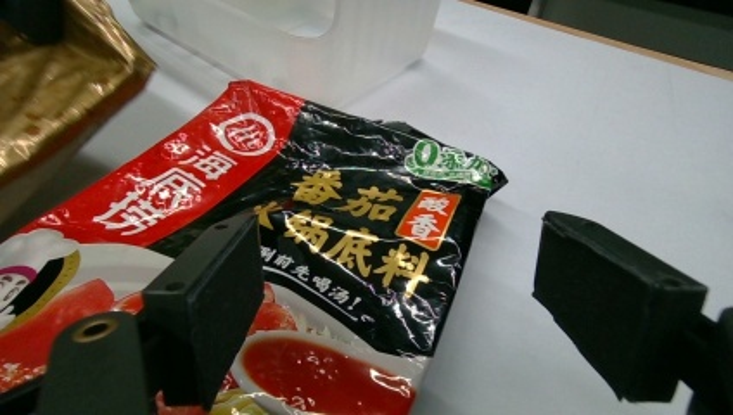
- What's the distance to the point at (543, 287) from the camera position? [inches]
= 3.6
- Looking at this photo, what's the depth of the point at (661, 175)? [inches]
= 8.8
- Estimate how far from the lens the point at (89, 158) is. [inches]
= 7.8
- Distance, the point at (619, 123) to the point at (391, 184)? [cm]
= 19.5
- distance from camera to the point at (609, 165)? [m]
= 0.225
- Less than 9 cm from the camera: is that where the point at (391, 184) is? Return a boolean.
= False
